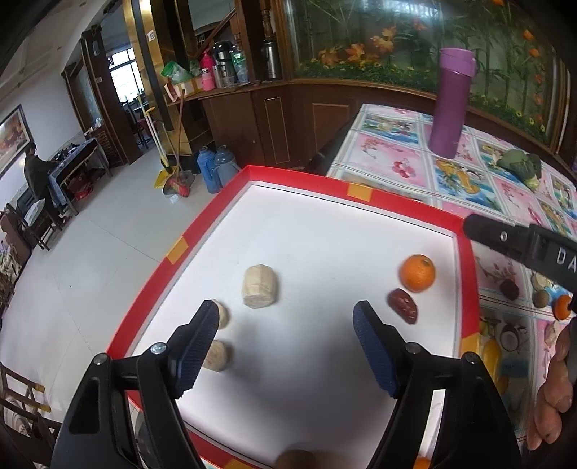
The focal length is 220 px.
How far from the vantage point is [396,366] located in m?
0.06

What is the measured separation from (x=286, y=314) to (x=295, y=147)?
4.915 feet

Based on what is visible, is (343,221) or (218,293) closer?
(218,293)

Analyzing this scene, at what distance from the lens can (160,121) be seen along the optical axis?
5.143 ft

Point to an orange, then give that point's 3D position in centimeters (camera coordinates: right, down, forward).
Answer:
(417, 272), at (10.4, 2.2, 15.4)

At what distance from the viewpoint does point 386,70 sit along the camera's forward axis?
86.8 centimetres

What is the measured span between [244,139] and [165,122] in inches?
35.88

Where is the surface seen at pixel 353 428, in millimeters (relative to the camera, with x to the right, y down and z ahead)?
(45, 125, 107)

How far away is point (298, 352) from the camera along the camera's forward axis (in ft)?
0.48

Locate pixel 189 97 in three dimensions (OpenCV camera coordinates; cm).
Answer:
(-72.1, -109.8, 128.5)

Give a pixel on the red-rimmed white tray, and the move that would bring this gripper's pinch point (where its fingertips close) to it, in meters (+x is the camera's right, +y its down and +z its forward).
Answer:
(415, 203), offset (0.135, -0.077, 0.071)

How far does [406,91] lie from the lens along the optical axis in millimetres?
844

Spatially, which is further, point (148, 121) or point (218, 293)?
point (148, 121)

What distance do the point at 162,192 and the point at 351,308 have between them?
7.065ft

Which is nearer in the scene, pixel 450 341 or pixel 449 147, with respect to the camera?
pixel 450 341

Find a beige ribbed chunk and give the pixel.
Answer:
(259, 286)

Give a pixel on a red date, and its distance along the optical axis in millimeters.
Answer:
[402, 305], 149 millimeters

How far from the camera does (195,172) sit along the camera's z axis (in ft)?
6.30

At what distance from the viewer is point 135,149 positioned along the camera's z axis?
2705 millimetres

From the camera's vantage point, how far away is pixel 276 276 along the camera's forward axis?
0.620 feet

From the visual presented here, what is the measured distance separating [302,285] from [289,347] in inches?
2.10
